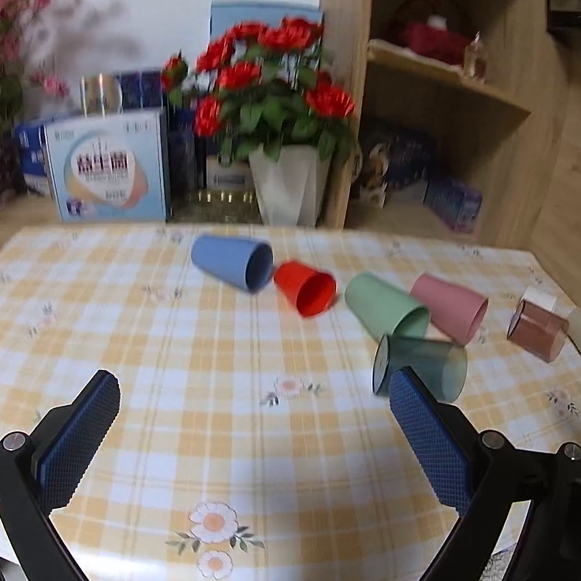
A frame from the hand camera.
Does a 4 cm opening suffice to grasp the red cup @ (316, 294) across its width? No.
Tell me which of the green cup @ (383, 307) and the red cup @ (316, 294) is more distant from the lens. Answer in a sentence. Ranking the green cup @ (383, 307) and the red cup @ (316, 294) by depth, the farther comes out as the red cup.
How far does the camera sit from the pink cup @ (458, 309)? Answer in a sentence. From the lens, the pink cup @ (458, 309) is about 37.4 cm away.
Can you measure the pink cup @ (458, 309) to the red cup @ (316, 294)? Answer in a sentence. As the crow flies, the pink cup @ (458, 309) to the red cup @ (316, 294) is 19.7 cm.
